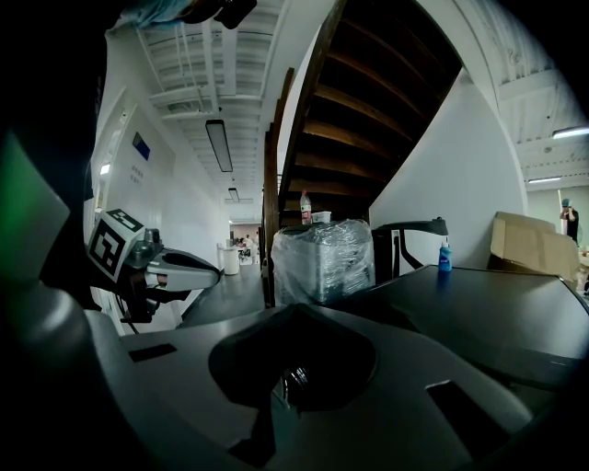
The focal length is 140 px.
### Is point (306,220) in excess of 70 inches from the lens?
no

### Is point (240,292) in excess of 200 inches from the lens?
no

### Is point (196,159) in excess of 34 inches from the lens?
yes

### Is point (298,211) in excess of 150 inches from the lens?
no

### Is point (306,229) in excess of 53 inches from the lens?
no

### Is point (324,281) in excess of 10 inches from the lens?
yes

